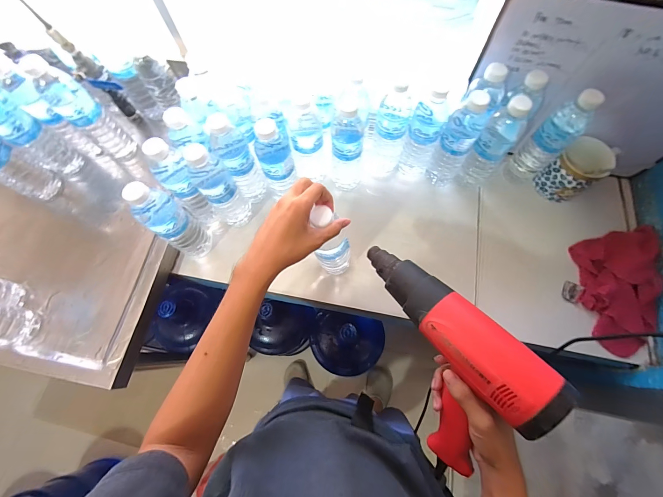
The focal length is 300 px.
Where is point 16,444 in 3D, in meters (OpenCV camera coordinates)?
(-1.321, 0.821, 1.245)

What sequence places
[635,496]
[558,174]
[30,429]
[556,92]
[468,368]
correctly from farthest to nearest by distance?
[30,429]
[635,496]
[558,174]
[556,92]
[468,368]

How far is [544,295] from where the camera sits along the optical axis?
0.564 meters

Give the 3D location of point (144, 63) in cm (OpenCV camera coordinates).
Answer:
(-33.8, -33.2, 53.5)

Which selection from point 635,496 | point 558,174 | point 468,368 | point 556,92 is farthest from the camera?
point 635,496

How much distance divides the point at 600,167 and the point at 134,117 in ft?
3.115

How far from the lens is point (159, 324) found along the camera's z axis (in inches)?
39.61

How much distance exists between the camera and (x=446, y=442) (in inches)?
14.52

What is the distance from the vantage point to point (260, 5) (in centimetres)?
61.3

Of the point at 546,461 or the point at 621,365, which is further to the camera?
the point at 546,461

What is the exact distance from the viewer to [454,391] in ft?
1.094

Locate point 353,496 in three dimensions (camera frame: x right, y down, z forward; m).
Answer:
(0.020, 0.223, 0.267)

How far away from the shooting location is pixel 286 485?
301 millimetres

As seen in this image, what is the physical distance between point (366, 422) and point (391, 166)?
49.1cm

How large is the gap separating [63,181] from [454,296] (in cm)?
77.0

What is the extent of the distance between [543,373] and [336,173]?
49.5cm

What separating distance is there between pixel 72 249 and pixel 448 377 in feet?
2.251

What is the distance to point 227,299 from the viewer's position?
0.347m

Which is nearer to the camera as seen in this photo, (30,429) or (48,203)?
(48,203)

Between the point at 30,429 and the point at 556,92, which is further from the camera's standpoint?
the point at 30,429

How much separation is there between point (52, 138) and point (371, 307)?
2.206ft

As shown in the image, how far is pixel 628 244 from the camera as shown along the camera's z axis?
551 millimetres

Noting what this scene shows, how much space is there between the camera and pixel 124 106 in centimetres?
62.8
